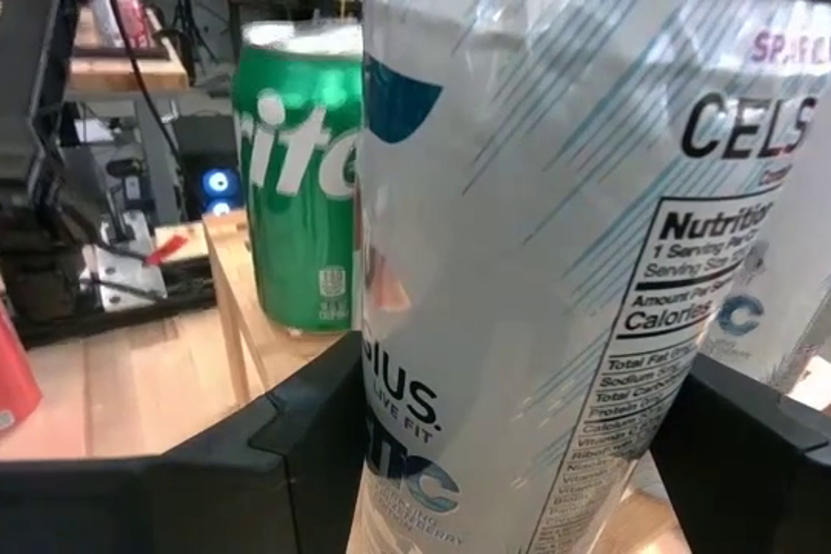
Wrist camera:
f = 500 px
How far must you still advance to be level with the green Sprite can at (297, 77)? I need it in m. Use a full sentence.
Projected onto the approach axis, the distance from the fingertips to the green Sprite can at (297, 77) comes to 0.085 m.
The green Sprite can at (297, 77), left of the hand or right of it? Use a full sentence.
The green Sprite can at (297, 77) lies to the gripper's left.
